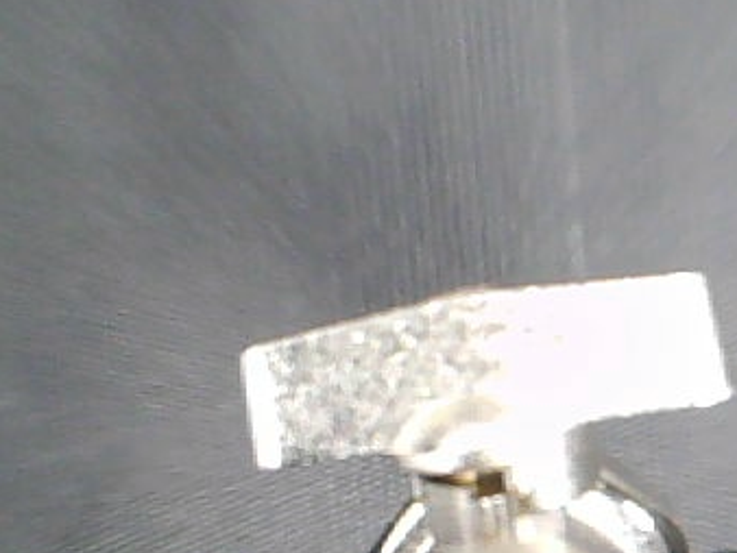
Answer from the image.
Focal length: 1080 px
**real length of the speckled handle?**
5.1 cm

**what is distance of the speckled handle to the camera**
10.2 cm

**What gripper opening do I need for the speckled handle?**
1.3 cm

